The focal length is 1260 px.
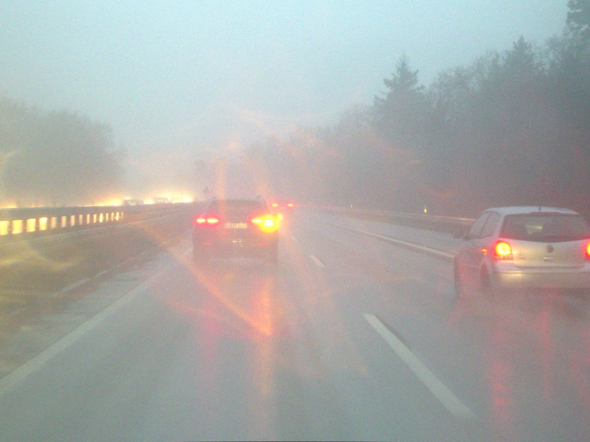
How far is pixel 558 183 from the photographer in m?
16.3

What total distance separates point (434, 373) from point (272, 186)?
14989 millimetres

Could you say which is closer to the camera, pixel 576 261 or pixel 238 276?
pixel 576 261

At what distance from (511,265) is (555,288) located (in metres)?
0.62

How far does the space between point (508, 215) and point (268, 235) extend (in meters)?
10.2

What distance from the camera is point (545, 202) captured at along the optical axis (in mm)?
16202

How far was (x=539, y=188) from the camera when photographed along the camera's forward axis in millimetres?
16308

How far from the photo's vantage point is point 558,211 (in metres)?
16.3

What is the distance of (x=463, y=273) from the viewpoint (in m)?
16.4

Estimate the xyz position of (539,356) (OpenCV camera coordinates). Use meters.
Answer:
(3.13, 1.73, 16.25)

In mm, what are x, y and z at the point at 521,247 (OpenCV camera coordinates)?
(2903, 336, 16255)

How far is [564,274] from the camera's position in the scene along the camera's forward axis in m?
16.1

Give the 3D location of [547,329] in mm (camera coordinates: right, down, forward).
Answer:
(3209, 1371, 16110)

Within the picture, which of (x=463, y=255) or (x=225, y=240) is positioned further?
(x=225, y=240)

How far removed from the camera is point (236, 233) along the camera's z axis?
25843mm

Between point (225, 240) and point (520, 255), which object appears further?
point (225, 240)

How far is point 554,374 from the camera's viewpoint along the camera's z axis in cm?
1617

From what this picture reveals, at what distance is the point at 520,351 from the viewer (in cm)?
1627

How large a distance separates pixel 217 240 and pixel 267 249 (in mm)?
1058

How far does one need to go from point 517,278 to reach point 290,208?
10.2m

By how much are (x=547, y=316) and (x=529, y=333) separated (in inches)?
12.8
